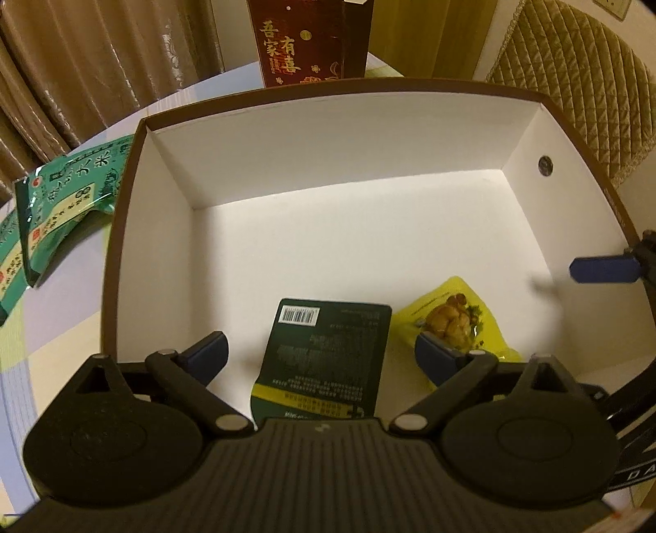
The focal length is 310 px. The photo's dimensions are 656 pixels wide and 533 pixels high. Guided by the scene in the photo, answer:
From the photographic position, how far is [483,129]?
234 mm

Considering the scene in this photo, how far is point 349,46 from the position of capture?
0.25 metres

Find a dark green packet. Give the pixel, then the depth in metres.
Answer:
(328,352), 0.199 metres

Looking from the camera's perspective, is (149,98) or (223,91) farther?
(149,98)

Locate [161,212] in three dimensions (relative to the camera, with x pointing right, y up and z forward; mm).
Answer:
(-117, 36, 197)

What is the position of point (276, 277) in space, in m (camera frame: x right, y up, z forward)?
(-0.037, -0.013, 0.244)

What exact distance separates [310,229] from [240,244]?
0.203ft

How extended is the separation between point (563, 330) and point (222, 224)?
339 millimetres

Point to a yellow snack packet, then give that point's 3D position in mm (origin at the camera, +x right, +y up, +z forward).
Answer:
[455, 320], at (101, -44, 215)

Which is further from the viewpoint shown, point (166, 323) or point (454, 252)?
point (454, 252)

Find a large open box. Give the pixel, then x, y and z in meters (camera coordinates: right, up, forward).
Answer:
(368,131), at (0.036, 0.103, 0.223)

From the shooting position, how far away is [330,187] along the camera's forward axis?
28.0 centimetres

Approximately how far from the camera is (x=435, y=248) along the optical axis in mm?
255

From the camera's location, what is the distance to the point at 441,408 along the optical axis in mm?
65

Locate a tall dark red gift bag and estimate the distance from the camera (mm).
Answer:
(307, 41), 245 mm

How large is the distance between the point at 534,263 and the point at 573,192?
0.08m

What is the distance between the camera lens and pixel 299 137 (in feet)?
0.71

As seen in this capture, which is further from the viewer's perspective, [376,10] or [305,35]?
[376,10]

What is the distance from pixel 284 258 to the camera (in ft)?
0.82

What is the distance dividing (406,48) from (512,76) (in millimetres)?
279

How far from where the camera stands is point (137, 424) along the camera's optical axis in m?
0.05
